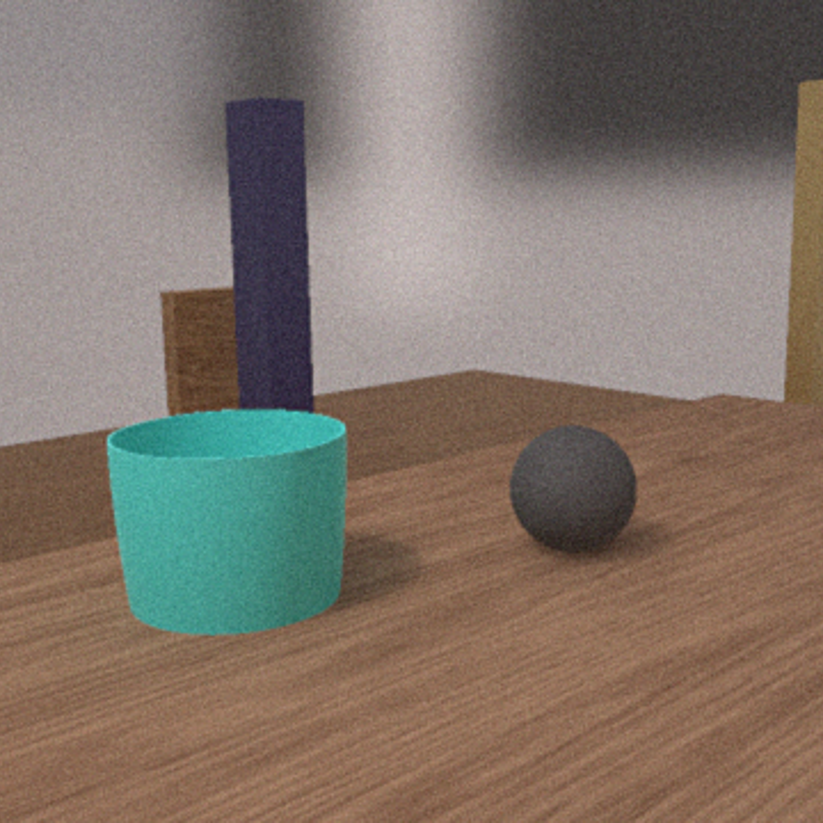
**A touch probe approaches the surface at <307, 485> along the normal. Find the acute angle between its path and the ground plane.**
approximately 2 deg

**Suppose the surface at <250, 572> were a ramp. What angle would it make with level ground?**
approximately 85 deg

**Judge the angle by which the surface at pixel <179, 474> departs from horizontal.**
approximately 89 deg

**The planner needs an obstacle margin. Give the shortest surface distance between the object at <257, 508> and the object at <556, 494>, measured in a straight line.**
approximately 92 mm

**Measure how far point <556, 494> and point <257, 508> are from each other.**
approximately 158 mm

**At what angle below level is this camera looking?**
approximately 11 deg

